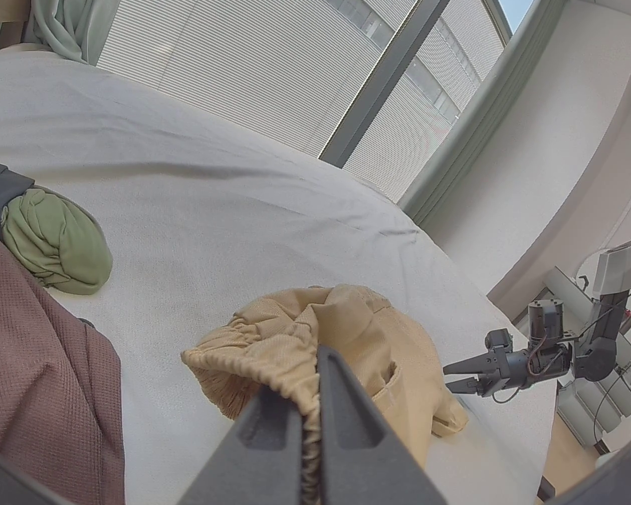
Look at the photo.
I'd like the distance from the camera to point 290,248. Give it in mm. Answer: approximately 481 mm
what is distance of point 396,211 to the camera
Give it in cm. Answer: approximately 138.6 cm
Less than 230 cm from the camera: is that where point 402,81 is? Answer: yep
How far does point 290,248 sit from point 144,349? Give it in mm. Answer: approximately 311 mm
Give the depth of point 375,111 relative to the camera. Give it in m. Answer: approximately 1.304 m
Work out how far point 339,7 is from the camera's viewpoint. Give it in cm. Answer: approximately 93.0 cm
